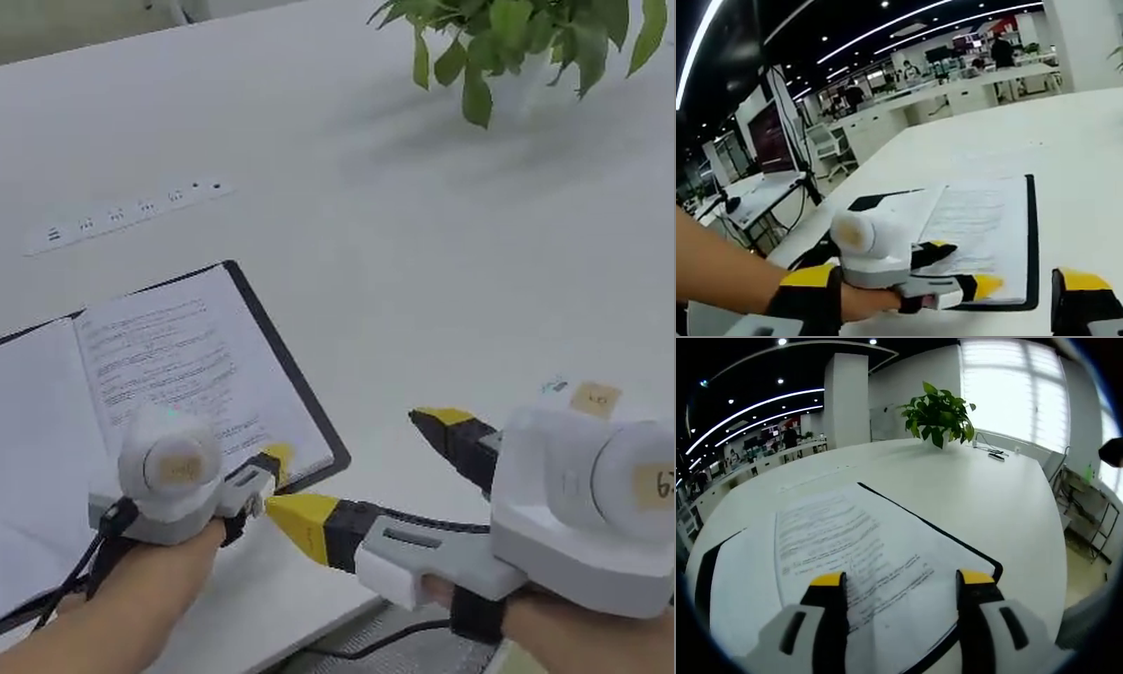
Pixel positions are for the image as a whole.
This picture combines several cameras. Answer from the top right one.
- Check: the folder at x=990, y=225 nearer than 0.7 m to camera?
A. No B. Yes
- B.
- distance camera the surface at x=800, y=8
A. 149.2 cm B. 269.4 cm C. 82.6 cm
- B.
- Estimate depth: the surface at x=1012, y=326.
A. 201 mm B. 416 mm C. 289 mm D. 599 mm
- A.
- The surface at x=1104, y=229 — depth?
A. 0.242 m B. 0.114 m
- A.
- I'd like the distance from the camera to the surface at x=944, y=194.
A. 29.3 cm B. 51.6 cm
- B.
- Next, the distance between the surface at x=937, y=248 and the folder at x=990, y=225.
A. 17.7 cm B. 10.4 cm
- B.
